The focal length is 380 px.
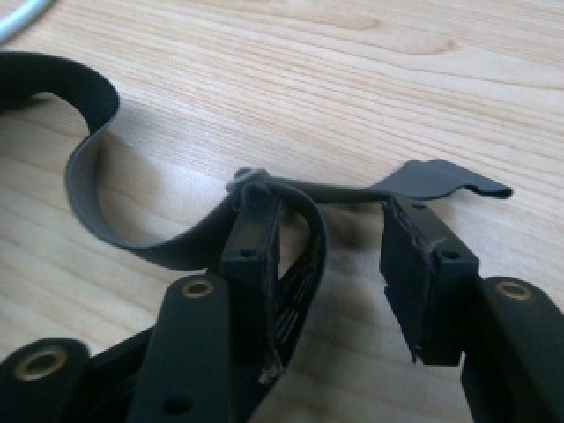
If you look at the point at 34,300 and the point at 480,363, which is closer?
the point at 480,363

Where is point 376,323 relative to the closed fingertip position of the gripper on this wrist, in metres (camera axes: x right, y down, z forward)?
(0.016, 0.027, 0.003)

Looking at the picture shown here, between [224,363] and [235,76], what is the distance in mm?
126

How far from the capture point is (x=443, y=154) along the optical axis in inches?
5.49

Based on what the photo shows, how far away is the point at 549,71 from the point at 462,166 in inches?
2.56

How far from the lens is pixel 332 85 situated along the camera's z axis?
15.2cm

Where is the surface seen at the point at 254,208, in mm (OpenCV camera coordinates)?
(-6, -1, 85)

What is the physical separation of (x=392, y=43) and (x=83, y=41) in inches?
5.07

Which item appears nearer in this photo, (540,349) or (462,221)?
(540,349)

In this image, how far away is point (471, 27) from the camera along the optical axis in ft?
0.54

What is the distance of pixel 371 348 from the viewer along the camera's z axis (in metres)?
0.11

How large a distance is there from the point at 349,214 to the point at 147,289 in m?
0.07

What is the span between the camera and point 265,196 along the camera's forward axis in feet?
0.28

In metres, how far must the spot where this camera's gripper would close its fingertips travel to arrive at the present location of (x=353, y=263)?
0.02

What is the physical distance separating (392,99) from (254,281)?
0.355 feet

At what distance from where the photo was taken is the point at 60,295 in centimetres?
11.8

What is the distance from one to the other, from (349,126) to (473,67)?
62 millimetres

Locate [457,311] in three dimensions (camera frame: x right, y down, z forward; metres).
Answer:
(0.034, 0.019, 0.073)

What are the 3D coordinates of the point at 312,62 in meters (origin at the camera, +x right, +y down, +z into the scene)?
(0.013, -0.061, 0.156)

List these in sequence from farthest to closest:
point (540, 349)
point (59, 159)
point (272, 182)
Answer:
point (59, 159), point (272, 182), point (540, 349)

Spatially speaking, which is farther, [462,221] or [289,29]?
[289,29]

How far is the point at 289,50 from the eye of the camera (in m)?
0.16

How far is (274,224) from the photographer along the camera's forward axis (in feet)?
0.27

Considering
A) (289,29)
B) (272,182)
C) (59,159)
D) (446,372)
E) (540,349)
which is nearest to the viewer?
(540,349)

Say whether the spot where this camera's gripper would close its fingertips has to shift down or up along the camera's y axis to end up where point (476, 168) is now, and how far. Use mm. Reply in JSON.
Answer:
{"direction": "up", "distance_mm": 22}

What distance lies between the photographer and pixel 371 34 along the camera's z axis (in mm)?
163

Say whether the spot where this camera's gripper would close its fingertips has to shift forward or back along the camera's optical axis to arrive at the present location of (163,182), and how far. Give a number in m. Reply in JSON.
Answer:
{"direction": "forward", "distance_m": 0.022}
